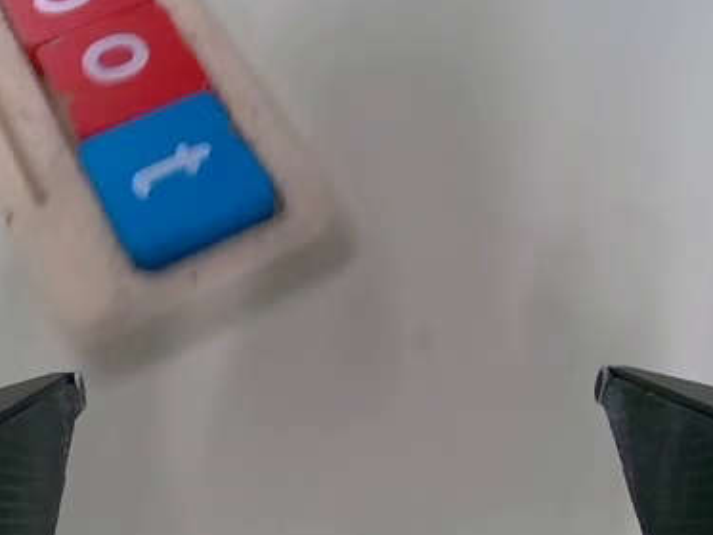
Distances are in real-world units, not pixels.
What is the Euclidean distance between the spot at pixel (178, 499) and the spot at pixel (444, 342)? Reply in plain English.
Answer:
A straight line from the spot at pixel (178, 499) to the spot at pixel (444, 342) would be 5.8 cm long.
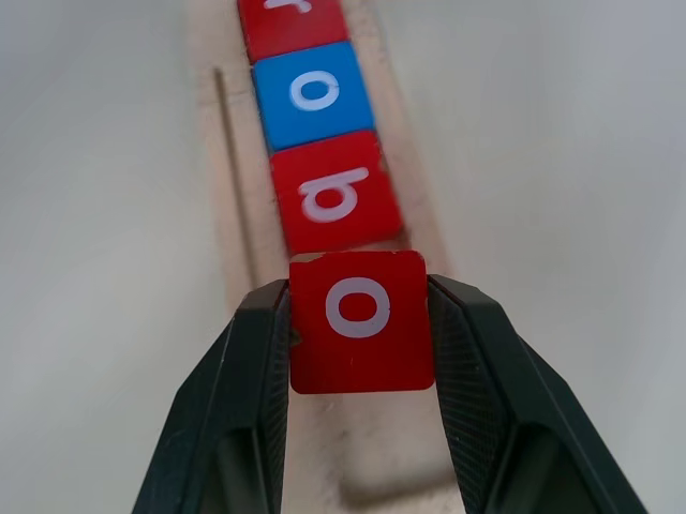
What is the Euclidean distance between the spot at pixel (342, 487) and the spot at pixel (265, 217)? Reply in plain English.
Answer:
A straight line from the spot at pixel (342, 487) to the spot at pixel (265, 217) would be 7.9 cm long.
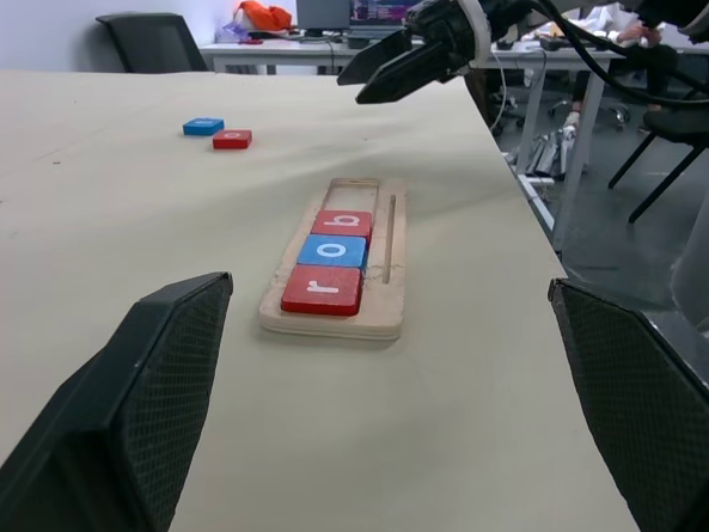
What is the Euclidean distance between the spot at pixel (294, 211) and the spot at pixel (238, 200)? Reply in plain English.
Answer:
A straight line from the spot at pixel (294, 211) to the spot at pixel (238, 200) would be 4.3 cm long.
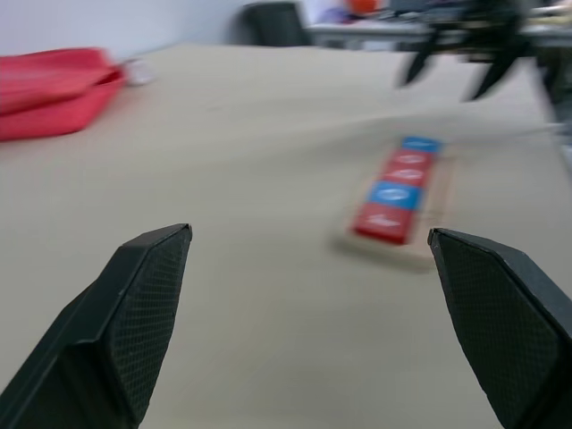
What is the Euclidean distance between the spot at pixel (554, 161) and the spot at pixel (556, 144)? Reply in plain English.
Answer:
A straight line from the spot at pixel (554, 161) to the spot at pixel (556, 144) would be 4.0 cm long.
